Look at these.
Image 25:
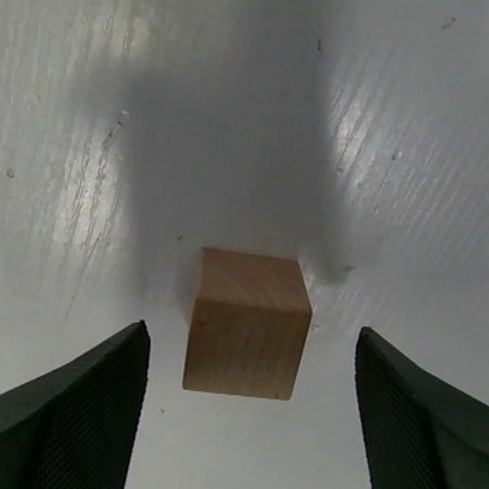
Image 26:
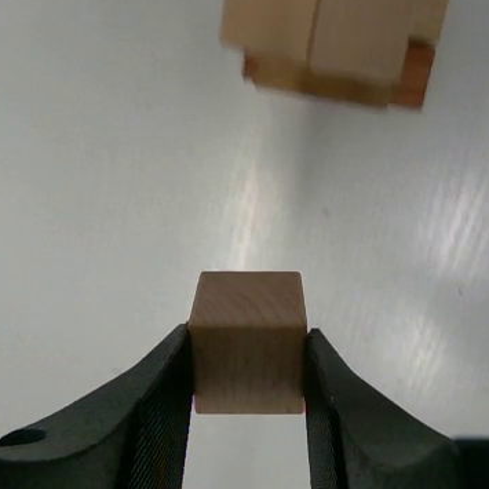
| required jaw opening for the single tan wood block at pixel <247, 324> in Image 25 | 3 cm. |
